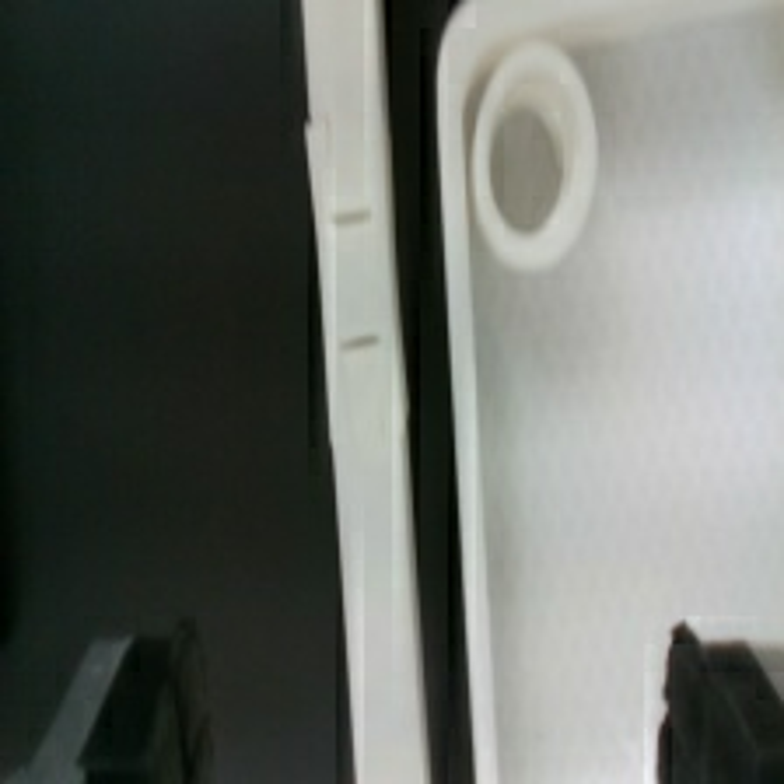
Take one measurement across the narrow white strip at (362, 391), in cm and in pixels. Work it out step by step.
True size: about 2.1 cm
Edge pixels: (330, 394), (404, 389)
Apparent size = sqrt((404 - 330)^2 + (394 - 389)^2) = 74 px
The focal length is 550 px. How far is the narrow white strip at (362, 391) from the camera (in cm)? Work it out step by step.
Depth = focal length * true size / apparent size = 550 * 2.1 / 74 = 15.6 cm
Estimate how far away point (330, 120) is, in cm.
15.5
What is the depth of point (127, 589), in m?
0.198
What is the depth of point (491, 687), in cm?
18.8
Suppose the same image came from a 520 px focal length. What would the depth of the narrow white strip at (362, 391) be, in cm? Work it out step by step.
Depth = focal length * true size / apparent size = 520 * 2.1 / 74 = 14.8 cm
